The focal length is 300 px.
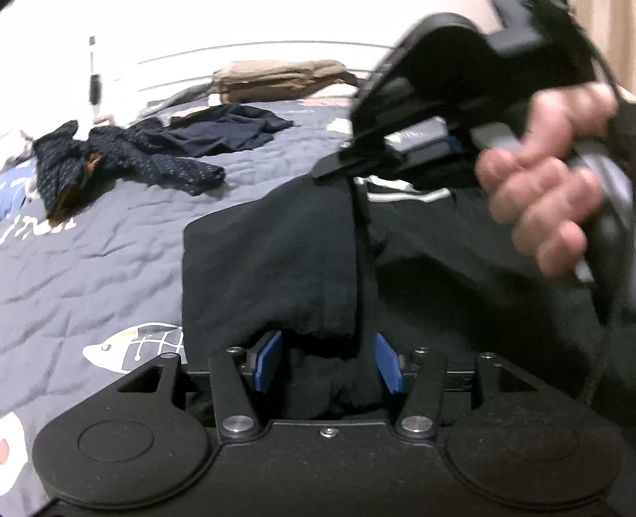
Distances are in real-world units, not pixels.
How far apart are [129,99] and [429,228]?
180.9cm

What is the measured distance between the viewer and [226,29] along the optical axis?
4.006ft

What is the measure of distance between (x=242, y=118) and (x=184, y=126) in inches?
6.33

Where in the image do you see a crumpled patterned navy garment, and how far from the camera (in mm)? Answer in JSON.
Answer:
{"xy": [129, 164], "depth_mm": 433}

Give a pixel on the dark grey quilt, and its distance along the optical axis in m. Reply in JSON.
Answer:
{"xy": [96, 246], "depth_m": 0.296}

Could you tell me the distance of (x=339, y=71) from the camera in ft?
4.26

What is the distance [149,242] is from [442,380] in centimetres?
31.5

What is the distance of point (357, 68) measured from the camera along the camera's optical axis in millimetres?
1446

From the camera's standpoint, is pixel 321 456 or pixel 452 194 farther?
pixel 452 194

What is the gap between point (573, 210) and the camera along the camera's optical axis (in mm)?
71

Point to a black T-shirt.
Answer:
[271,257]

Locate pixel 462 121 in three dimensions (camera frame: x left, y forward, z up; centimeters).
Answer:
(-7.0, 12.6, 6.7)

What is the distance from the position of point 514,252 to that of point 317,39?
158.6 centimetres

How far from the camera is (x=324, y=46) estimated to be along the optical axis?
4.447 ft

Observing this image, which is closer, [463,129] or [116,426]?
[116,426]

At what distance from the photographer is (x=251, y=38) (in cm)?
127.1

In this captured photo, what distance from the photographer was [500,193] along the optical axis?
0.351 feet

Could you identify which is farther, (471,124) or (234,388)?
(471,124)

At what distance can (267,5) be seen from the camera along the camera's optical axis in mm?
1185

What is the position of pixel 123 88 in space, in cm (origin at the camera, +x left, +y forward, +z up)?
(113.5, 129.7, 98.2)
